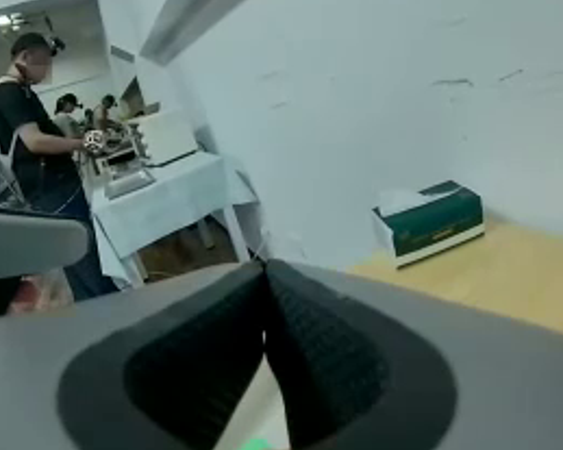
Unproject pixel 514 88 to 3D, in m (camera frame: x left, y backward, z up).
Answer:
(-0.339, -0.389, 0.170)

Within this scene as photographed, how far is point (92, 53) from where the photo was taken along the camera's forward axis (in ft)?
11.563

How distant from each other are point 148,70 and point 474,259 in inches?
93.65

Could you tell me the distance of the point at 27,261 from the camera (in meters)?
0.128

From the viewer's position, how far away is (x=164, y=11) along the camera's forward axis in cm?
115.0

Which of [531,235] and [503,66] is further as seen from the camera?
[531,235]

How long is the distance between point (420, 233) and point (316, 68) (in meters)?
0.477

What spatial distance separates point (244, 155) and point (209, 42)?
0.516 meters

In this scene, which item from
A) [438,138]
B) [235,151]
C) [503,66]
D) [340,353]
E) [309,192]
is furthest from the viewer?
[235,151]

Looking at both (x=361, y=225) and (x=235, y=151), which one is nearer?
(x=361, y=225)

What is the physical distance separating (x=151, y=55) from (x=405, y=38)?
208.7 centimetres

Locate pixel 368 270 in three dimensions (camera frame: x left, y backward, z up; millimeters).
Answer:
(-136, -536, -75)

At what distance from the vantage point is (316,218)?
1.100 metres

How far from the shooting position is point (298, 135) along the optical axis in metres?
0.954

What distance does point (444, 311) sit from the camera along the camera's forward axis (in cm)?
8.8

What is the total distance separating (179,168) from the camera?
1.426m

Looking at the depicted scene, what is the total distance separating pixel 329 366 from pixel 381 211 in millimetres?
456

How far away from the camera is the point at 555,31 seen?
0.977ft

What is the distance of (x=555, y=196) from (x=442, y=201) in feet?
0.568

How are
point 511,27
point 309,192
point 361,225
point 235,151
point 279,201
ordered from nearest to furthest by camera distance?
point 511,27 < point 361,225 < point 309,192 < point 279,201 < point 235,151

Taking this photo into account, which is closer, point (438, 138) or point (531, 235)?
point (531, 235)

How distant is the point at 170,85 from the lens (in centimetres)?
207.0

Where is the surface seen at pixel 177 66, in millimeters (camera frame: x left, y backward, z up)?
(647, -1768, 932)
